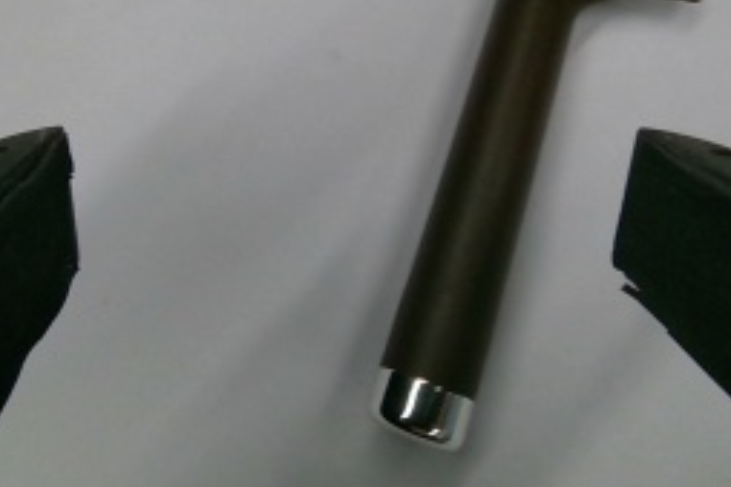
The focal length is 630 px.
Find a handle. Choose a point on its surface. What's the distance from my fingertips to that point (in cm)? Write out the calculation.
Where the fingertips would meet: at (355, 197), depth ≈ 11.4 cm
Handle: at (438, 338), depth ≈ 11.7 cm
Ahead = object depth − fingertip depth = 11.7 − 11.4 = 0.3 cm
Right of the fingertips ≈ 1.6 cm
Down from the fingertips ≈ 2.7 cm
Distance = √(ahead² + right² + down²) = √(0.3² + 1.6² + 2.7²) = 3.2 cm
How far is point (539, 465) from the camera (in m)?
0.124
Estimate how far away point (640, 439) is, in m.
0.123
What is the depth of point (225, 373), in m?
0.139
